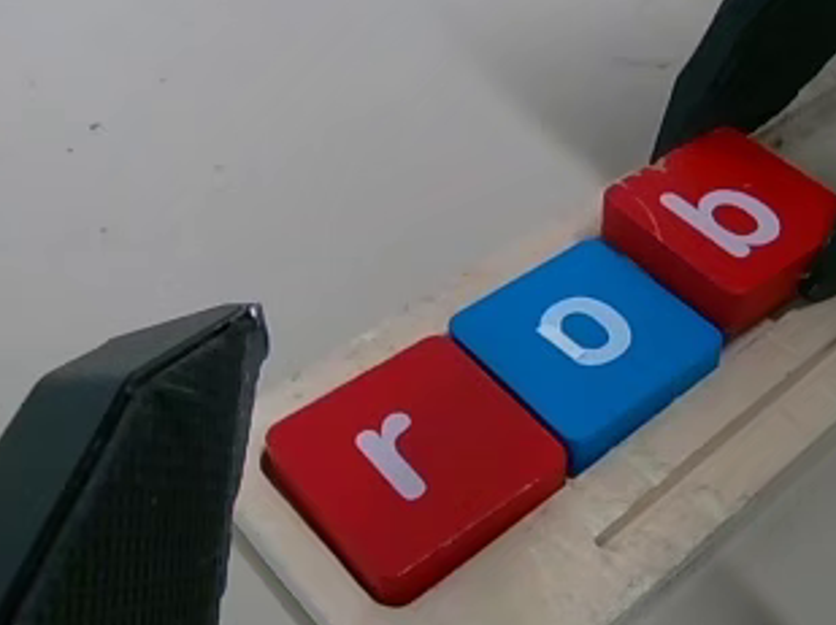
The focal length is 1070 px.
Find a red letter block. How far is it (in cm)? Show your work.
Position in the image: (718, 220)
Edge pixels: (653, 165), (800, 279)
Size in pixels = √((800 − 653)² + (279 − 165)²) = 186 px
Actual size ≈ 3.2 cm
Depth = focal length × actual size / size in pixels = 1070 × 3.2 / 186 = 18.4 cm
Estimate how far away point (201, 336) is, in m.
0.091
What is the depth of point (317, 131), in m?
0.214
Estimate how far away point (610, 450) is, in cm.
15.3
